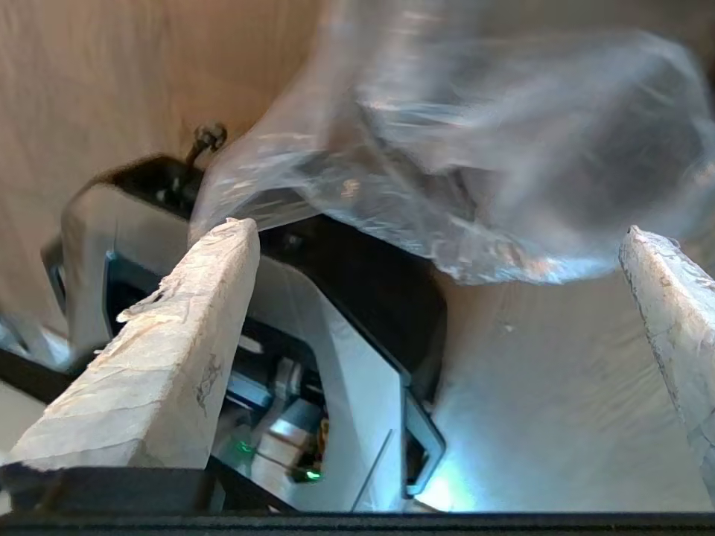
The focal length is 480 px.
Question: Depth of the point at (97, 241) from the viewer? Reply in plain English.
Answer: Looks like 21.5 inches.

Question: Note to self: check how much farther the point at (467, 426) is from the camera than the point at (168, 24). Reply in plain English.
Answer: Around 8.8 inches, I think.

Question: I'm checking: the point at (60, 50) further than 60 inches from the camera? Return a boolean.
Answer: False

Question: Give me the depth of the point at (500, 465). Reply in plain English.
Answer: Looks like 35.0 inches.

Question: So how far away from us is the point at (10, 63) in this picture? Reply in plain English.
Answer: 32.4 inches, roughly.

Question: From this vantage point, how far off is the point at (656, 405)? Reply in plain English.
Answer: Estimated at 25.7 inches.

